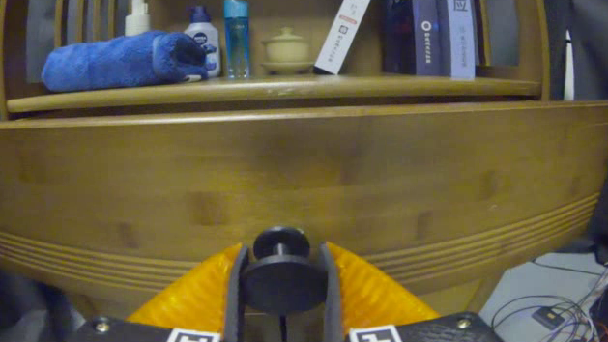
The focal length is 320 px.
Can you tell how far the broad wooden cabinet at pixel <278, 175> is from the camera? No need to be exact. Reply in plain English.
The picture puts the broad wooden cabinet at pixel <278, 175> at a depth of 15 cm.
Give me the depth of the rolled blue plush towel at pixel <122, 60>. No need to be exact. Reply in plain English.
By my estimate, the rolled blue plush towel at pixel <122, 60> is 25 cm from the camera.
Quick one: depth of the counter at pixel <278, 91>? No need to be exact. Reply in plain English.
The range from the camera to the counter at pixel <278, 91> is 23 cm.
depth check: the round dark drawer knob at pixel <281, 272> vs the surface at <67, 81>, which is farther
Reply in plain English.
Comparing the surface at <67, 81> and the round dark drawer knob at pixel <281, 272>, the more distant object is the surface at <67, 81>.
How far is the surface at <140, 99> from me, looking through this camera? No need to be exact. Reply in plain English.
In this image, the depth of the surface at <140, 99> is roughly 22 cm.
